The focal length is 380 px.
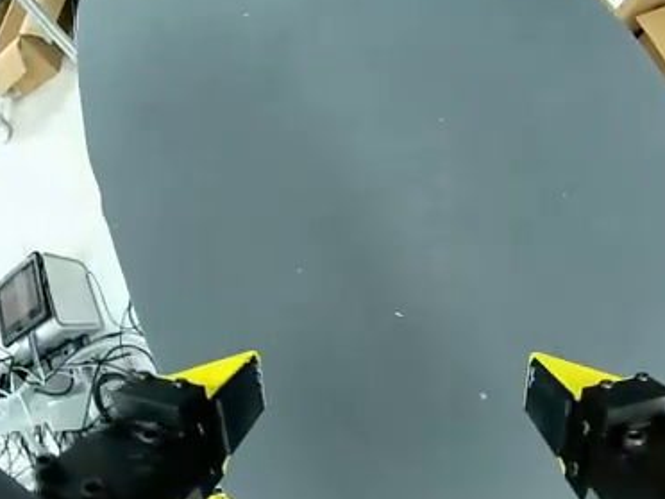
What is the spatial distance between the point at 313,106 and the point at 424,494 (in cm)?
37.6

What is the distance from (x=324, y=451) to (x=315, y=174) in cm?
24.5

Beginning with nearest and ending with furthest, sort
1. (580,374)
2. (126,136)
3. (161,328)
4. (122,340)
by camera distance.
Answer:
(580,374)
(161,328)
(126,136)
(122,340)

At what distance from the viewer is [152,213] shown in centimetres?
34.0

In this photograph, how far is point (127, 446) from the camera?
62 millimetres

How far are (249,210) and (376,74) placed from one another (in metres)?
0.18

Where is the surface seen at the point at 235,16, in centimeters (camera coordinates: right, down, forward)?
(-12.5, -26.6, 37.0)

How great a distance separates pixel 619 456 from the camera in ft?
0.16

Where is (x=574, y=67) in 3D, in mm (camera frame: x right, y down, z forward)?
(275, -209, 330)

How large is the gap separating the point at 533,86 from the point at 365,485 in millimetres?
427

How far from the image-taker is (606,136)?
0.31 m

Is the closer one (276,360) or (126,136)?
(276,360)

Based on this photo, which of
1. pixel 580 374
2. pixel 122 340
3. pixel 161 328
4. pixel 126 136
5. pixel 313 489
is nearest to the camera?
pixel 580 374

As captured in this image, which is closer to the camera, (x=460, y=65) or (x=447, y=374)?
(x=447, y=374)

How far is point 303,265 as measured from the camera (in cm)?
32.0

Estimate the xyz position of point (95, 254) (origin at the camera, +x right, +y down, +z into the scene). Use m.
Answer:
(-0.780, 0.036, 1.056)

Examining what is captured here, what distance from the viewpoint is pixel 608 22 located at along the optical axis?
33.8cm

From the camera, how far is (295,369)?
0.31 m

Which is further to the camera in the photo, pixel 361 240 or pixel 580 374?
pixel 361 240

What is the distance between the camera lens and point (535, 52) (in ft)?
1.10

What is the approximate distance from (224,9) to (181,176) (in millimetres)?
216

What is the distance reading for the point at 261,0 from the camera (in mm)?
372

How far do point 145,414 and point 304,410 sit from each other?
0.826 feet
